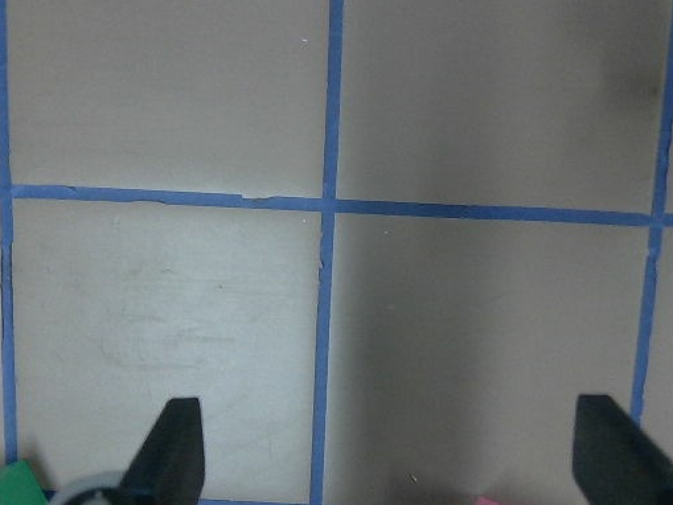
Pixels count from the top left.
pixel (x=528, y=417) camera range (millimetres) = 430
camera-to-pixel (x=295, y=323) distance (millimetres) = 439
pixel (x=323, y=417) depth (millimetres) = 438
